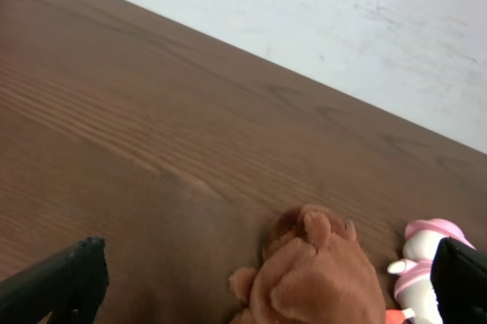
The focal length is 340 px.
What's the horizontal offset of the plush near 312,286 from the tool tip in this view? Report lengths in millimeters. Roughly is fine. 26 to the right
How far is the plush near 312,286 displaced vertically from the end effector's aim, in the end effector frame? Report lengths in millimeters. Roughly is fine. 80 down
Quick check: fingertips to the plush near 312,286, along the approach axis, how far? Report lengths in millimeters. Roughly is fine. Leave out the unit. 56
